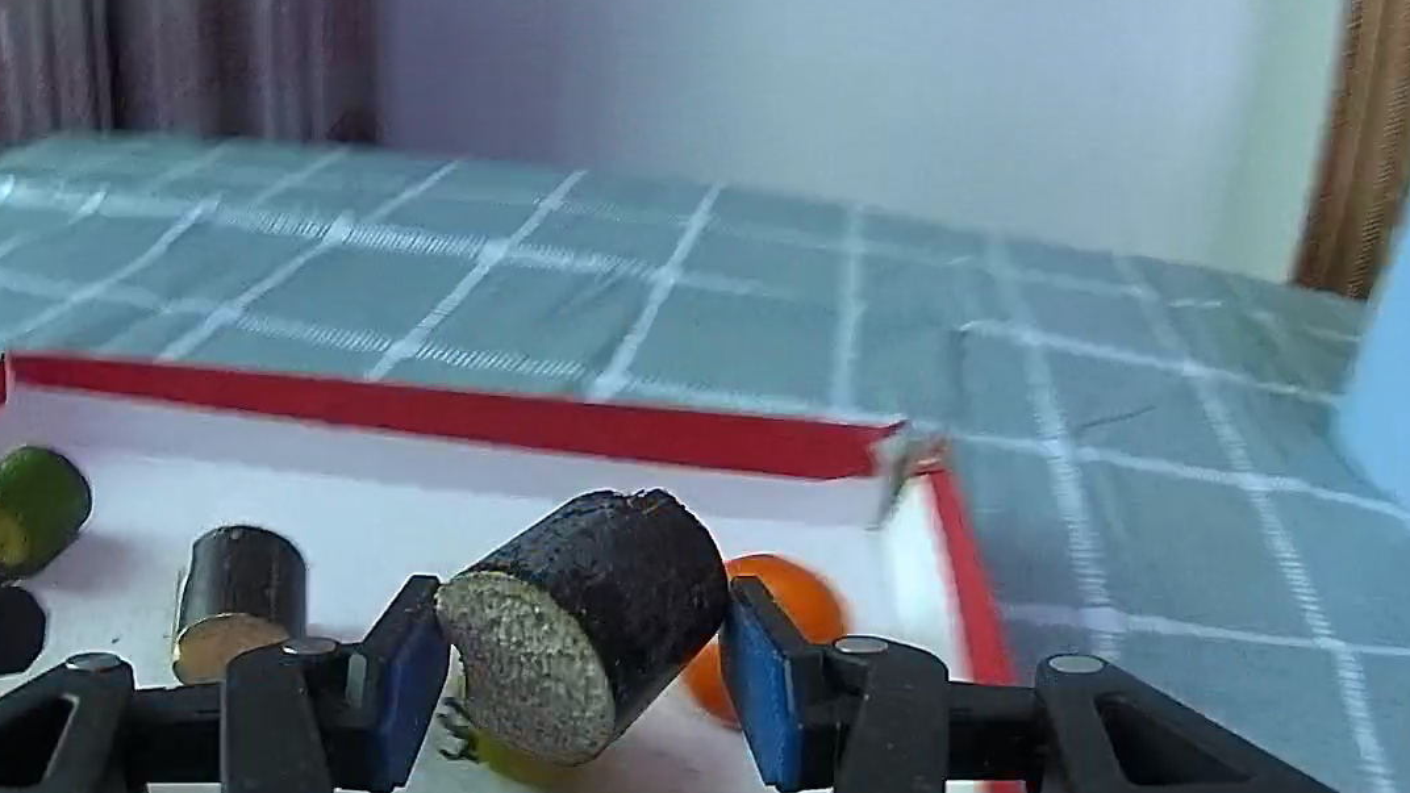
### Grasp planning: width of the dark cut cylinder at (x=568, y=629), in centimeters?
Approximately 2.9 cm.

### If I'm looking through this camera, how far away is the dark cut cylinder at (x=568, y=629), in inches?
Approximately 4.7 in.

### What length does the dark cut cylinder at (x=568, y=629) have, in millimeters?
Approximately 41 mm.

